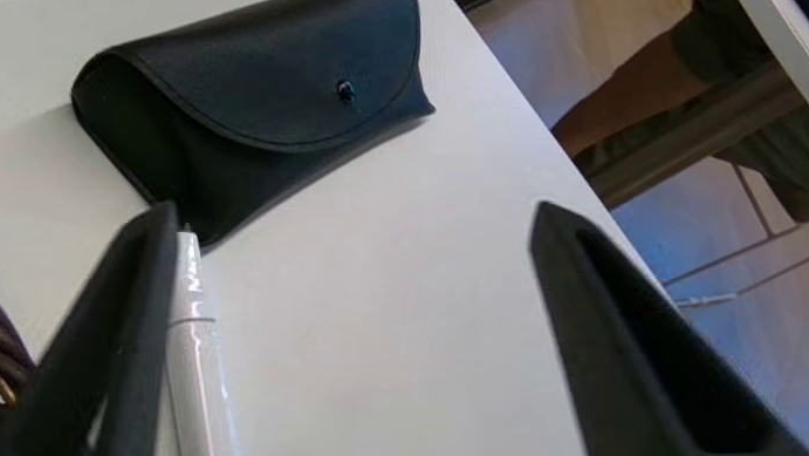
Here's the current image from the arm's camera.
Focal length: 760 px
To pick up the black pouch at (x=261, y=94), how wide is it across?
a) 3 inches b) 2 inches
a

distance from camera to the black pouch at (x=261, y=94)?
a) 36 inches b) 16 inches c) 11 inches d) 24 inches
c

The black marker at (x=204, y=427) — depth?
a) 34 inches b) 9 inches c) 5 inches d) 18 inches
b

